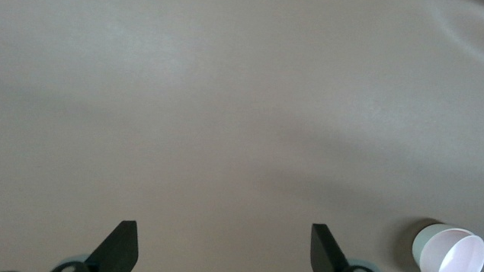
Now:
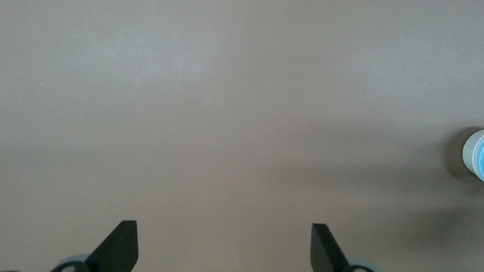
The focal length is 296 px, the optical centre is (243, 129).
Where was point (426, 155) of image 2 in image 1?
[377, 239]
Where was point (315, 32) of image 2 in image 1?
[288, 85]
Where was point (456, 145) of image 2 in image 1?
[408, 234]
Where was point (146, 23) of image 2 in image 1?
[102, 31]
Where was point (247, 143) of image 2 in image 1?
[188, 189]
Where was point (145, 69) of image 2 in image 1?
[91, 83]
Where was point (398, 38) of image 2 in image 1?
[374, 111]
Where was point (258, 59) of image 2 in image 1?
[219, 99]
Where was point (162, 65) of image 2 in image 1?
[111, 83]
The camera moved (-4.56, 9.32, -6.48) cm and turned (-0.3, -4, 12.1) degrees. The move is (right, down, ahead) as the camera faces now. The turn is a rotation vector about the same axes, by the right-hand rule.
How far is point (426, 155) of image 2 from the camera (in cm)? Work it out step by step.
In image 1: (377, 239)
Lens distortion: small
With the camera's turn undone = (377, 239) rotated by (0.3, 4, -12.1) degrees = (423, 208)
Parallax in y = 208 − 155 = 53 px
Pixels from centre = 208 − 129 = 79 px
Depth = (focal length × move down − pixels from centre × move ahead) ÷ parallax = (296 × 9.32 − 79 × (-6.48)) ÷ 53 = (2758.72 − (-511.92)) ÷ 53 = 3270.64 ÷ 53 = 61.7 cm
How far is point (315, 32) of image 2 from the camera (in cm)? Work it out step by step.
In image 1: (288, 85)
Lens distortion: small
With the camera's turn undone = (288, 85) rotated by (0.3, 4, -12.1) degrees = (299, 72)
Parallax in y = 72 − 32 = 40 px
Pixels from centre = 72 − 129 = -57 px
Depth = (focal length × move down − pixels from centre × move ahead) ÷ parallax = (296 × 9.32 − (-57) × (-6.48)) ÷ 40 = (2758.72 − 369.36) ÷ 40 = 2389.36 ÷ 40 = 59.7 cm
